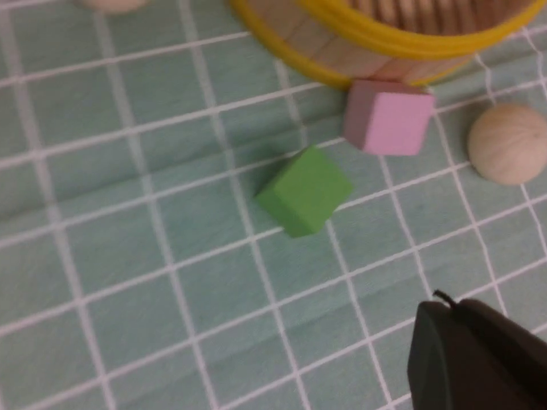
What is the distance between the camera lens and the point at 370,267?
0.313 m

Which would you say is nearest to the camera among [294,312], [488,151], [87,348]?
[87,348]

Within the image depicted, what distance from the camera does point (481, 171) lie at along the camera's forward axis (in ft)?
1.113

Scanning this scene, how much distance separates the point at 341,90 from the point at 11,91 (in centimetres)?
18.8

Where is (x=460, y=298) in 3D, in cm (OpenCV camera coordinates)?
(11.7, 5.8, 32.8)

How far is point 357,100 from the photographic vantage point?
0.988 feet

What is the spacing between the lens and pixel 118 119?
0.278 m

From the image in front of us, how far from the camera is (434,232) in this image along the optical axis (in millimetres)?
329

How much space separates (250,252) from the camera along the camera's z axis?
291 millimetres

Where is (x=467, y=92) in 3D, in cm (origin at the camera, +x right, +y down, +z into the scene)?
(12.9, -7.5, 35.3)

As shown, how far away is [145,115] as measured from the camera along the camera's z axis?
0.929 ft

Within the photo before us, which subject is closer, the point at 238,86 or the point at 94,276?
the point at 94,276

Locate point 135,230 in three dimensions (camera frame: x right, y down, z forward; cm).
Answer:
(-7.4, 1.4, 27.3)

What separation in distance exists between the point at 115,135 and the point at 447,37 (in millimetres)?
184

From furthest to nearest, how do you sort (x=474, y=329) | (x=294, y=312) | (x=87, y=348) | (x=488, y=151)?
(x=488, y=151) → (x=294, y=312) → (x=87, y=348) → (x=474, y=329)

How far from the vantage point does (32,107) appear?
265 millimetres

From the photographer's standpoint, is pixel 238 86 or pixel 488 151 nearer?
pixel 238 86

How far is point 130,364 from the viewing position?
0.860ft

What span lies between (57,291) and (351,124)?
187 mm

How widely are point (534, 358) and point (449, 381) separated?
0.016 m

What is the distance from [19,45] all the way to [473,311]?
25.8 centimetres

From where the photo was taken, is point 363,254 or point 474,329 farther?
point 363,254

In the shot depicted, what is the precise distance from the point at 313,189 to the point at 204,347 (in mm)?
103
